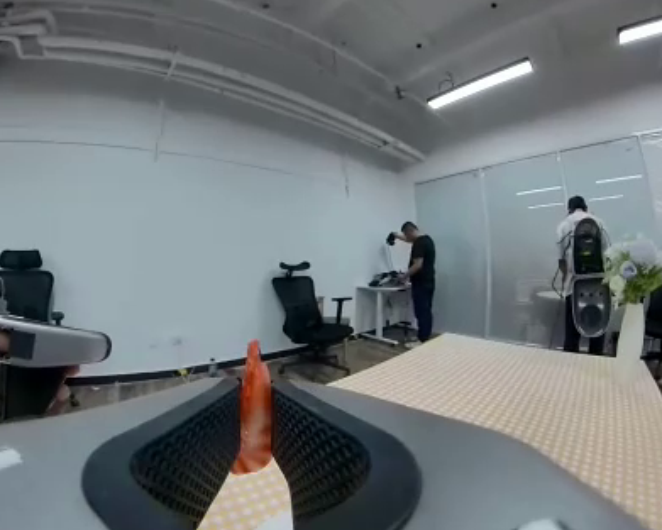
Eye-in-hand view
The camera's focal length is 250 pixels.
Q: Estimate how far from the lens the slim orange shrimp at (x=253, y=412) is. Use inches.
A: That's 3.9in.
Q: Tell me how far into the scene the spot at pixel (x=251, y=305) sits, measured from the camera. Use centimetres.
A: About 247.2cm from the camera.
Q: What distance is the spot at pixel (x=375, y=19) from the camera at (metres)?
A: About 2.266m from the camera.
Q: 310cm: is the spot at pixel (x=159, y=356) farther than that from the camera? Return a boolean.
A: False
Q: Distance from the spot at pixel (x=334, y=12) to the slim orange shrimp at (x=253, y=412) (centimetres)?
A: It's about 338.7cm.
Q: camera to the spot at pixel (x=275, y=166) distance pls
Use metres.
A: About 2.690m from the camera.
